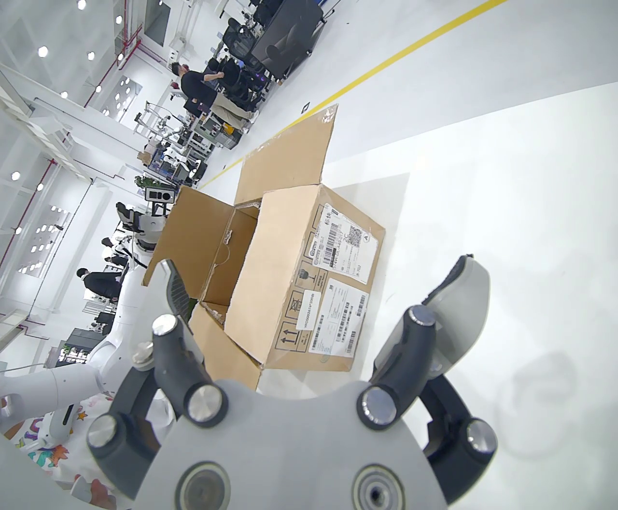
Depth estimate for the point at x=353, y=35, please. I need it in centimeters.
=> 237.3
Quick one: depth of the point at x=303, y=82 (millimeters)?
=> 2962
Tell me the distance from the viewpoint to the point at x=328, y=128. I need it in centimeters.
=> 30.2
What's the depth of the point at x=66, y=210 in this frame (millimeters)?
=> 5217
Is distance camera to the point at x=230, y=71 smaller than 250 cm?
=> no
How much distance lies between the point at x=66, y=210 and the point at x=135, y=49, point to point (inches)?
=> 176.6
